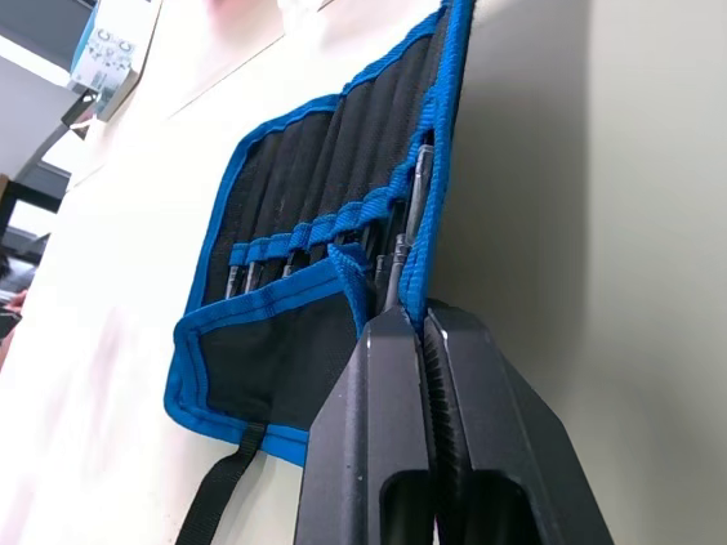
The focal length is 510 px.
In three-dimensional space, how far apart are the surface at <629, 190> and the surface at <637, 146>?
Answer:
Looks like 1.3 cm.
What's the range from the camera to the surface at <369, 295>?
Answer:
It's roughly 12.3 cm from the lens.
the surface at <209, 67> vs the surface at <70, 467>, which is further away
Answer:
The surface at <209, 67> is more distant.
Would you say the surface at <321, 296> sits under 40 cm away from the camera?
Answer:
Yes
How far is the surface at <629, 190> from where the picture was taken?
Answer:
Its depth is about 13.2 cm.
If you stretched a string from the surface at <321, 296> straight to the surface at <369, 295>, how long would it be?
Answer:
About 5.3 cm apart.
how far away is the surface at <619, 258> from the camera in this shot
Answer:
12.7 cm or so.
Say the depth of the surface at <637, 146>.
Answer:
Its depth is about 13.5 cm.
